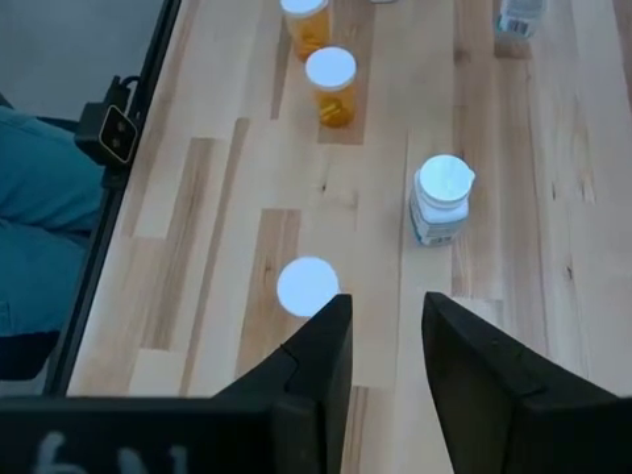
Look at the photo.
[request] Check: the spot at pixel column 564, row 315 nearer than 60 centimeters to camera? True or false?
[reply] True
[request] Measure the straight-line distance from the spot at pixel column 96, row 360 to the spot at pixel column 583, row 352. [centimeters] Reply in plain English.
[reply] The spot at pixel column 96, row 360 and the spot at pixel column 583, row 352 sit about 41.2 centimeters from each other.
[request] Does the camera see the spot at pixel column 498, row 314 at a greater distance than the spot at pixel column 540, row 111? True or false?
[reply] False
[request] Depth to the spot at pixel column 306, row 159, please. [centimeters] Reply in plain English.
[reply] Along the camera's viewing axis, the spot at pixel column 306, row 159 is 42.9 centimeters out.
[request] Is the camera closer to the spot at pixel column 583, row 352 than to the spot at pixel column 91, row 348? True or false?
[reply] True
